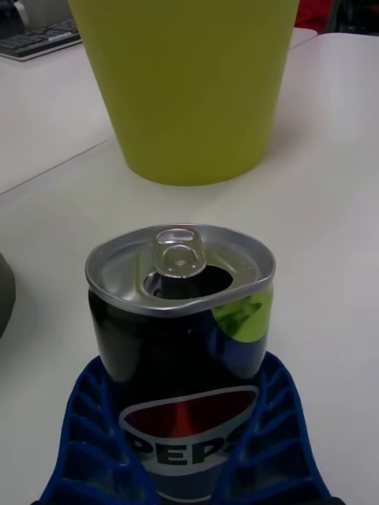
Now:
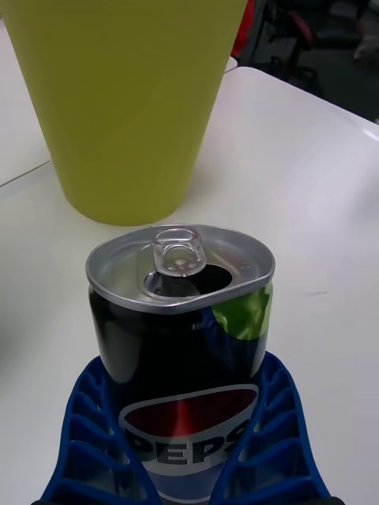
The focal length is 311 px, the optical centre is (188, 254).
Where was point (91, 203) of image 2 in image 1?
[151, 159]
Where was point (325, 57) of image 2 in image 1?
out of view
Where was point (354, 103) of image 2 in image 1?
out of view
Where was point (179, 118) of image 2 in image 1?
out of view
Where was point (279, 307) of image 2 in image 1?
out of view
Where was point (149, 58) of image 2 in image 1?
out of view
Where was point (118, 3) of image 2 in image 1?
out of view
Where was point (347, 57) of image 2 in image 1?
out of view
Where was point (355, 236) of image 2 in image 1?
out of view
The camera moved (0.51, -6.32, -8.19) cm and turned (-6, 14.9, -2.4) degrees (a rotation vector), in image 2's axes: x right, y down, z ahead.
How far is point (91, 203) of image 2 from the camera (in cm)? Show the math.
In image 1: (151, 159)
Lens distortion: small
Corrected for the turn = (151, 159) rotated by (6, -14.9, 2.4) degrees = (66, 110)
Shift in y = 110 - 203 = -93 px
Pixels from centre = 110 - 254 = -144 px
Depth = (focal length · move down - pixels from centre · move ahead) / shift = (311 · (-6.32) - (-144) · (-8.19)) / (-93) = (-1965.52 - 1179.36) / (-93) = -3144.88 / (-93) = 33.8 cm
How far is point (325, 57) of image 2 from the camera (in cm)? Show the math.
In image 1: out of view, so can't triangulate
Depth ≈ 244.5 cm
